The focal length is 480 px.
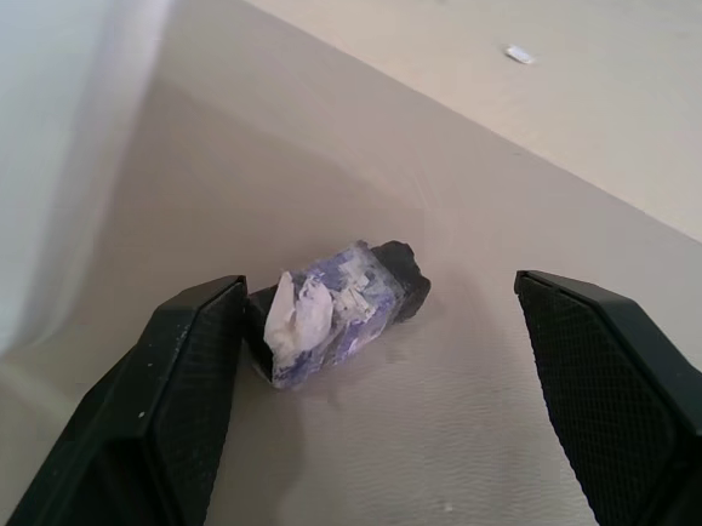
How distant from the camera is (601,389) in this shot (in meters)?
0.07

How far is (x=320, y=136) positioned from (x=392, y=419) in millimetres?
91

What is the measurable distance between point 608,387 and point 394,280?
0.05 meters

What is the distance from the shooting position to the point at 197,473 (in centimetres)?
6.9

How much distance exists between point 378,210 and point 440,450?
6.6 centimetres

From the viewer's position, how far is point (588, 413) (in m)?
0.07

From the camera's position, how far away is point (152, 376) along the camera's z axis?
0.06 m

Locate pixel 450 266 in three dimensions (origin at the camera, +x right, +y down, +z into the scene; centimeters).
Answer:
(2.6, 0.1, 12.8)

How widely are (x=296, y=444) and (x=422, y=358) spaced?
0.117 ft

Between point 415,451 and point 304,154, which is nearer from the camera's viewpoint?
point 415,451

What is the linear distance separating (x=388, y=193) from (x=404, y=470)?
0.08 m

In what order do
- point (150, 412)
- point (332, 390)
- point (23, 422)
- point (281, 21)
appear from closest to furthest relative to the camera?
1. point (150, 412)
2. point (23, 422)
3. point (332, 390)
4. point (281, 21)

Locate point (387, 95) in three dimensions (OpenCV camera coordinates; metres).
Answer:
(0.014, -0.063, 0.180)

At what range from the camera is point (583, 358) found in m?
0.07

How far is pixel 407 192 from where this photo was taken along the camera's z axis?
0.475 ft

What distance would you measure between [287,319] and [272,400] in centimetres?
2.2

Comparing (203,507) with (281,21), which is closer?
(203,507)

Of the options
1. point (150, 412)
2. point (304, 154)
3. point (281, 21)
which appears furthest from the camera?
point (281, 21)

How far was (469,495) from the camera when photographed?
0.10 m

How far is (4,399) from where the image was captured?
0.270 ft

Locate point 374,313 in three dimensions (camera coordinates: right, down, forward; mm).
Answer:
(5, 10, 98)

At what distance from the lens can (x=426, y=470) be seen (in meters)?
0.10

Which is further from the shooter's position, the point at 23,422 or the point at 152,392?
the point at 23,422
